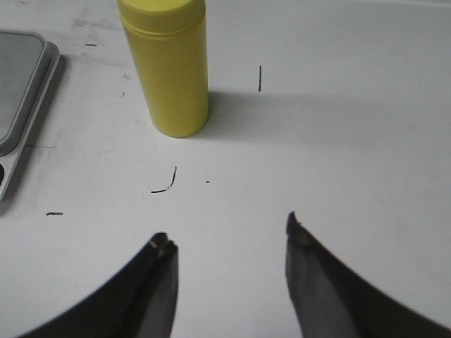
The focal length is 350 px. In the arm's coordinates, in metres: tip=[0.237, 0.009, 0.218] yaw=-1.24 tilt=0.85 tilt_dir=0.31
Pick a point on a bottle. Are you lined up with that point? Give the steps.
Bottle: at (165, 29)
Spot straight below the gripper: (227, 312)
Offset right in the picture ≈ -0.040 m
Offset up in the picture ≈ 0.166 m
Picture right, in the arm's axes = (cos(yaw), sin(yaw)) = (cos(-1.24), sin(-1.24)) = (0.325, -0.946)
Picture up, in the arm's axes = (-sin(yaw), cos(yaw)) = (0.946, 0.325)
Move = offset right * picture right + offset up * picture up = -0.040 * (0.325, -0.946) + 0.166 * (0.946, 0.325) = (0.144, 0.092) m
New position = tip + move = (0.237, 0.009) + (0.144, 0.092) = (0.381, 0.101) m
Length of the move = sqrt(0.144^2 + 0.092^2) = 0.171 m
Lined up (within 0.02 m)? 0.171 >= 0.02, so no
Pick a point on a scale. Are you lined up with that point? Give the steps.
Scale: at (29, 58)
Spot straight below the gripper: (227, 312)
Offset right in the picture ≈ -0.202 m
Offset up in the picture ≈ 0.244 m
Picture right, in the arm's axes = (cos(yaw), sin(yaw)) = (cos(-1.24), sin(-1.24)) = (0.325, -0.946)
Picture up, in the arm's axes = (-sin(yaw), cos(yaw)) = (0.946, 0.325)
Move = offset right * picture right + offset up * picture up = -0.202 * (0.325, -0.946) + 0.244 * (0.946, 0.325) = (0.165, 0.270) m
New position = tip + move = (0.237, 0.009) + (0.165, 0.270) = (0.402, 0.279) m
Length of the move = sqrt(0.165^2 + 0.270^2) = 0.316 m
Lined up (within 0.02 m)? 0.316 >= 0.02, so no
